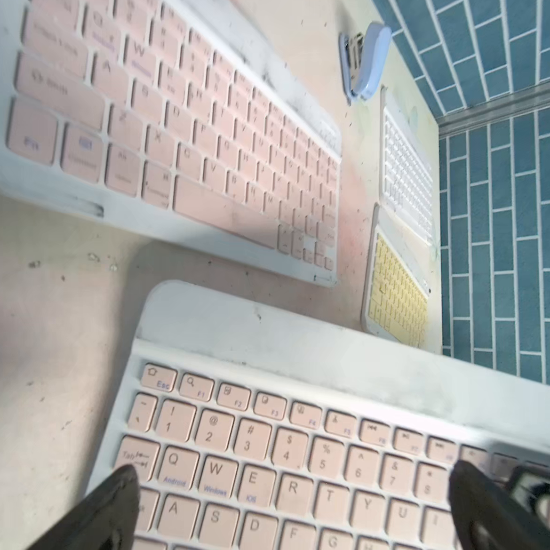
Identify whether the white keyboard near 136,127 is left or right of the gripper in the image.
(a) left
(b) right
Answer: a
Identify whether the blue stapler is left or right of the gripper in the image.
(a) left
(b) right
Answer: b
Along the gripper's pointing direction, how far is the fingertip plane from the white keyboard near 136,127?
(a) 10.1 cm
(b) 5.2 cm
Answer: a
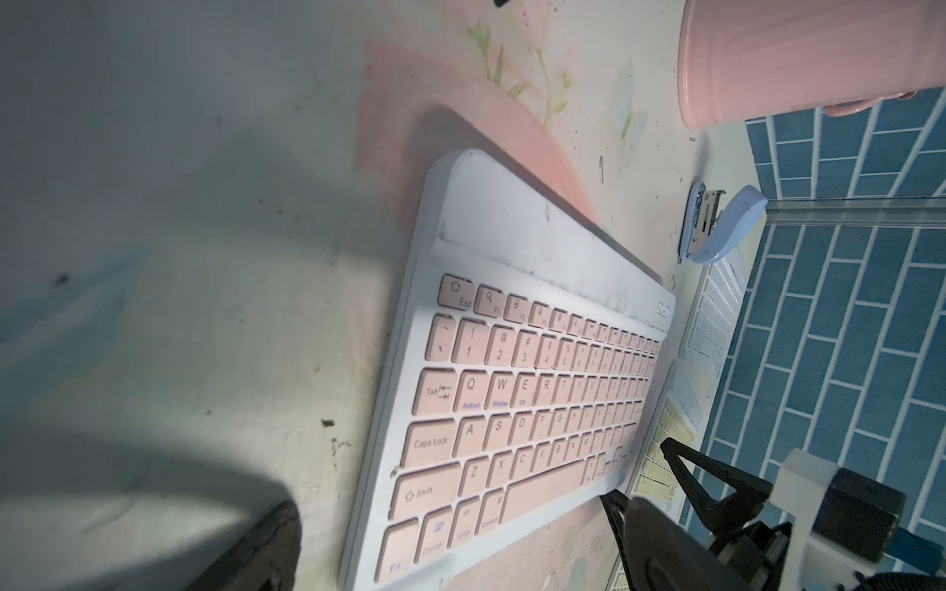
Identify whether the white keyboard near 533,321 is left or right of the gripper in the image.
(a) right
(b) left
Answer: a
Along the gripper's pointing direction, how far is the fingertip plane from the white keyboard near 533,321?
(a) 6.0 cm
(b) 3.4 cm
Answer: a
